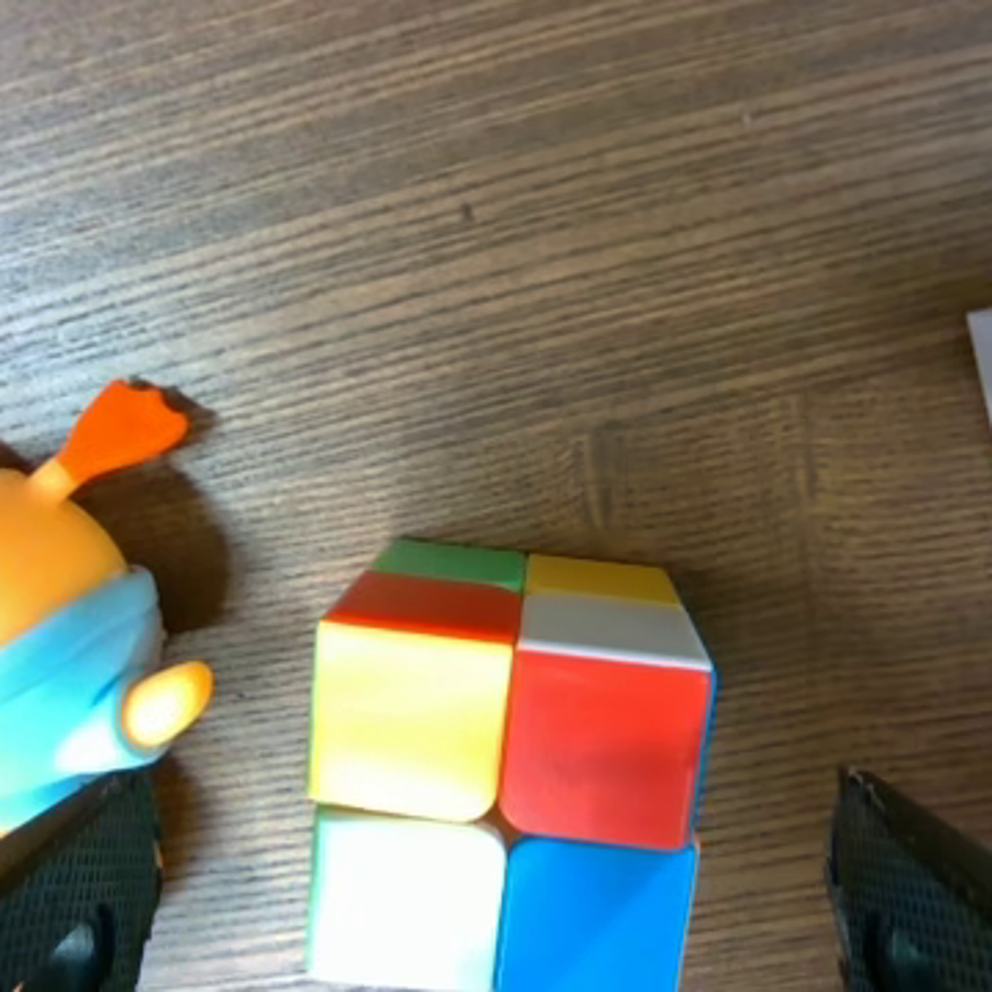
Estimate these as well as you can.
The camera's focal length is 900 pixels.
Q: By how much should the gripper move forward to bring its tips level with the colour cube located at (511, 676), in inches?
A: 0.7 in ahead.
